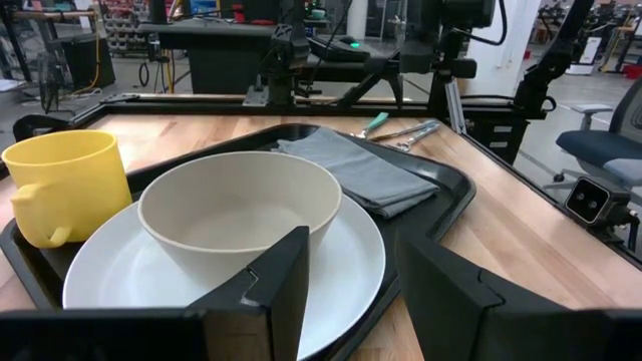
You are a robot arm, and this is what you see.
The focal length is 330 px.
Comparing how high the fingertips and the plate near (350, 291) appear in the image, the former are higher.
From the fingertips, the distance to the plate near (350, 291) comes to 0.174 m.
